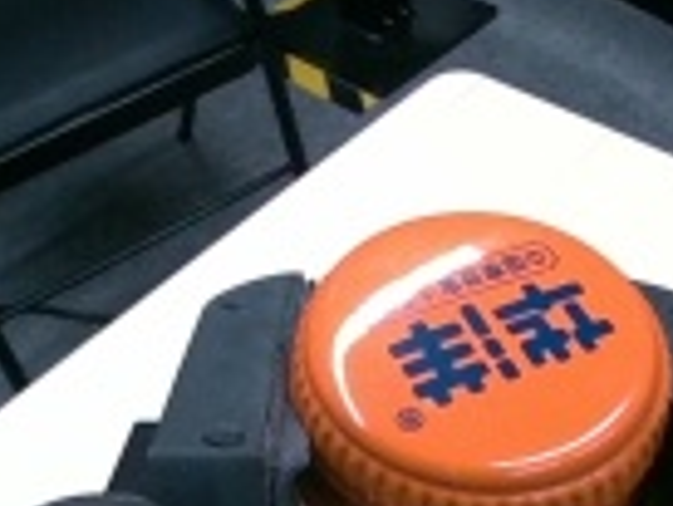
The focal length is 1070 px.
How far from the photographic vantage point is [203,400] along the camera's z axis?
83 millimetres

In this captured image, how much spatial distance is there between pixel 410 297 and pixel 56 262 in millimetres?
1562

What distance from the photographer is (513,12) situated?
177.8 centimetres

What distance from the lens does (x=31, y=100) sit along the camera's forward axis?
44.22 inches

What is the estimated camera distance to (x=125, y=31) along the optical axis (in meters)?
1.190

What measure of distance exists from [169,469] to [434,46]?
175.9 centimetres

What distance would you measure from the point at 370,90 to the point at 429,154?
110.2cm

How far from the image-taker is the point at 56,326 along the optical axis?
58.86 inches

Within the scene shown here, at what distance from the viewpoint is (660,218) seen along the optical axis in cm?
60.0

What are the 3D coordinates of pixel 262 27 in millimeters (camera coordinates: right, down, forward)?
(-82, -253, 1223)

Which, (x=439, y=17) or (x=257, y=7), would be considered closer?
(x=257, y=7)

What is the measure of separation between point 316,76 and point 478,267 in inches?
69.69

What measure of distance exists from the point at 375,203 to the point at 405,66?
117.1 cm

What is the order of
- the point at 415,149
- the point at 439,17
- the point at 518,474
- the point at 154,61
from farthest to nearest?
the point at 439,17
the point at 154,61
the point at 415,149
the point at 518,474

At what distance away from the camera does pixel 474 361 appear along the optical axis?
0.084 meters

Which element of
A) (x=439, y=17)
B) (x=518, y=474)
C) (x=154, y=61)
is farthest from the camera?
(x=439, y=17)

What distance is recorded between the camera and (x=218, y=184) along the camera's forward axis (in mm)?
1671

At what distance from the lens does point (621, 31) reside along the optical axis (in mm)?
1687

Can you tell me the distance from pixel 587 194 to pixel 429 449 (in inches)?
22.27

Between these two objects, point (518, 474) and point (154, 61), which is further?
point (154, 61)

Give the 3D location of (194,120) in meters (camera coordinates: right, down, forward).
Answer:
(-0.230, -0.214, 1.763)

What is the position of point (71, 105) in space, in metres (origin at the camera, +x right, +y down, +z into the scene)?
(-0.275, -0.152, 1.130)

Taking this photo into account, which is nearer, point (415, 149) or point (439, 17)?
point (415, 149)
